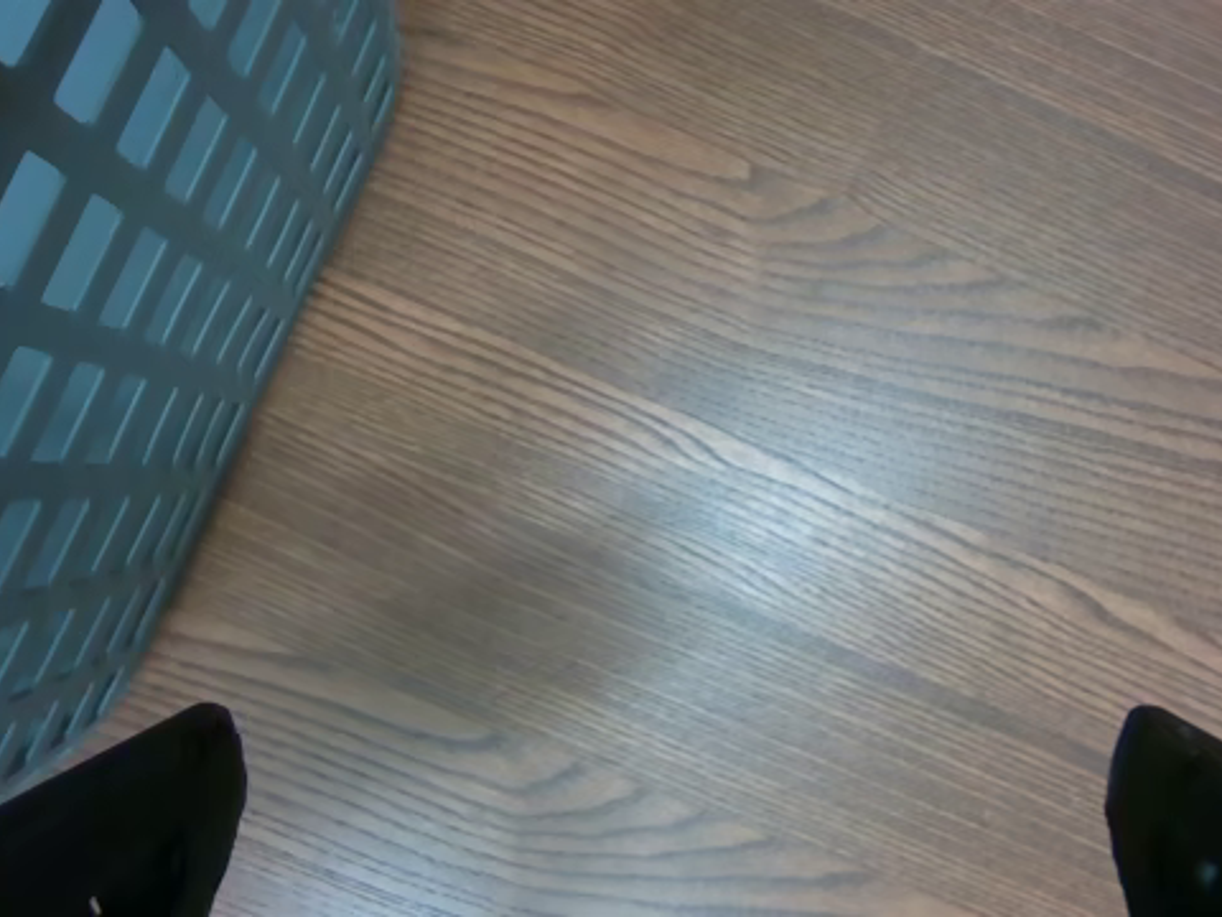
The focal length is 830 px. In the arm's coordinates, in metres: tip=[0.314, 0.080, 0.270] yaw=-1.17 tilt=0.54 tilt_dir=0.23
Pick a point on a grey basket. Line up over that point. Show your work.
Grey basket: at (113, 149)
Where the gripper would land: (597, 582)
Error right in the image ≈ -0.111 m
Error up in the image ≈ 0.107 m
Image right, in the arm's axes = (cos(yaw), sin(yaw)) = (cos(-1.17), sin(-1.17)) = (0.390, -0.921)
Image up, in the arm's axes = (-sin(yaw), cos(yaw)) = (0.921, 0.390)
Move = error right × image right + error up × image up = -0.111 × (0.390, -0.921) + 0.107 × (0.921, 0.390) = (0.055, 0.144) m
New position = tip + move = (0.314, 0.080) + (0.055, 0.144) = (0.369, 0.224) m
Length of the move = √(0.055² + 0.144²) = 0.154 m
Lined up to begin with (within 0.02 m)? 0.154 ≥ 0.02, so no
